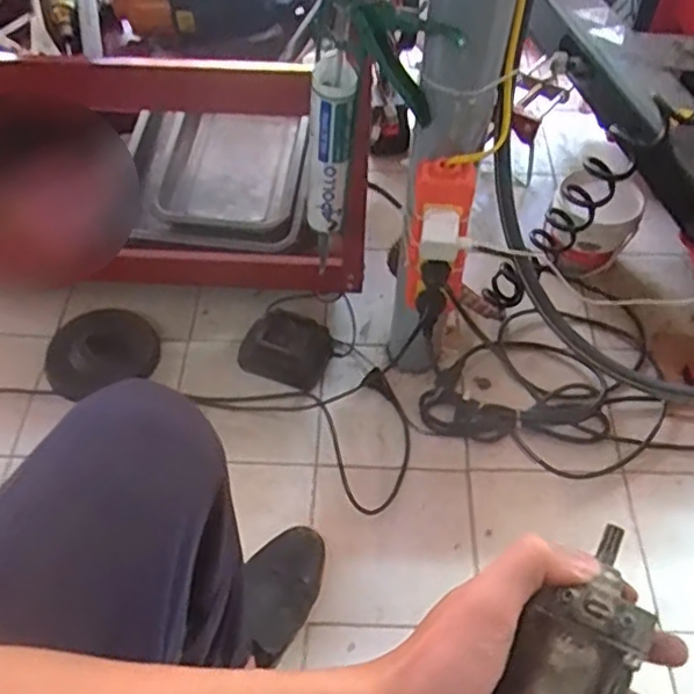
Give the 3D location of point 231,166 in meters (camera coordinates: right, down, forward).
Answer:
(-0.180, -0.281, 1.078)

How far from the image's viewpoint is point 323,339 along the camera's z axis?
0.978 m

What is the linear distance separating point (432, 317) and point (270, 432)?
0.283 metres

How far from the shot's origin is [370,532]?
0.832 metres

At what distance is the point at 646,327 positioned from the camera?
1007mm

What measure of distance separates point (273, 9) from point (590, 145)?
0.651m

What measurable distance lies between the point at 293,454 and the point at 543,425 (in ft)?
1.094

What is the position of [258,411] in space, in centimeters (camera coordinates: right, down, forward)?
(-12.0, 8.7, 93.7)

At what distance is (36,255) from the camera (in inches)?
46.27

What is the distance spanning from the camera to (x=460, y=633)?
0.284 meters

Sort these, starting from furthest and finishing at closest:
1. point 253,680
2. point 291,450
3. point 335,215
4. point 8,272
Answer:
point 8,272 > point 291,450 > point 335,215 > point 253,680

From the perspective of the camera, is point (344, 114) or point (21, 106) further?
point (21, 106)

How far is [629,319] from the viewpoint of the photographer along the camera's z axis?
39.88 inches

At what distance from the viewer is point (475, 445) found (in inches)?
35.83

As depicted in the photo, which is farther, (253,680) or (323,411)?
(323,411)

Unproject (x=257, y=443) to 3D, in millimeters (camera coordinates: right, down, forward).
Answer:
(-118, 127, 909)

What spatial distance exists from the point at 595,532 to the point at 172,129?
0.816 m

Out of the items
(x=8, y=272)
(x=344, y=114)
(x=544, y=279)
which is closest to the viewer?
(x=344, y=114)

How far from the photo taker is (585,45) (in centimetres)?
84.5

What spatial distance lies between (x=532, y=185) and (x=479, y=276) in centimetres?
20.2

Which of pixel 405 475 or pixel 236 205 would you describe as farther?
pixel 236 205

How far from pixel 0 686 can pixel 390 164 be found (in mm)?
1050

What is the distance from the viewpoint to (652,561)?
82.3 cm
